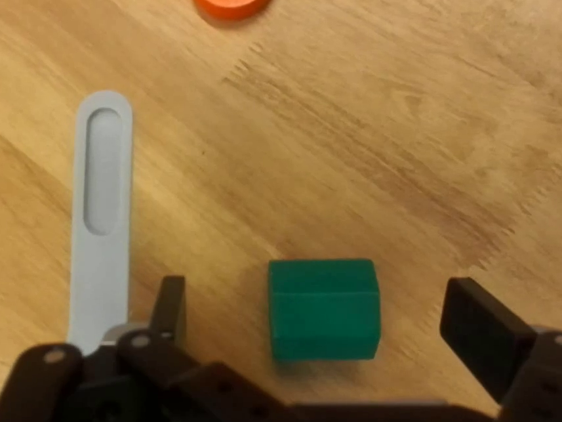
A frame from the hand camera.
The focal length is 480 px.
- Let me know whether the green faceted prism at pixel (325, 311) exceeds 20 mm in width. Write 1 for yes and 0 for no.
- 1
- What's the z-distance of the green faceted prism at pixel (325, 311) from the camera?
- Around 6.6 in
